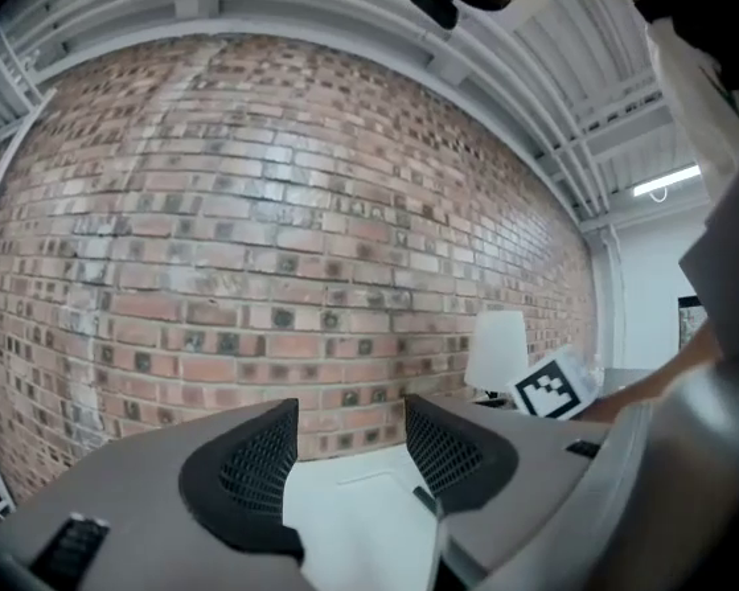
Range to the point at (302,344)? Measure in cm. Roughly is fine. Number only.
42
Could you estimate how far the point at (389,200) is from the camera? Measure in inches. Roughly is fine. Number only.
22
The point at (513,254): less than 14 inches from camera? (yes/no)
no
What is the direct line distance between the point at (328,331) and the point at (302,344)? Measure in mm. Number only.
67
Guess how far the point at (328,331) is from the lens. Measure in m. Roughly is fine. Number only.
0.45
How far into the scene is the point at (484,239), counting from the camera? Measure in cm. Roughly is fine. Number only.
76
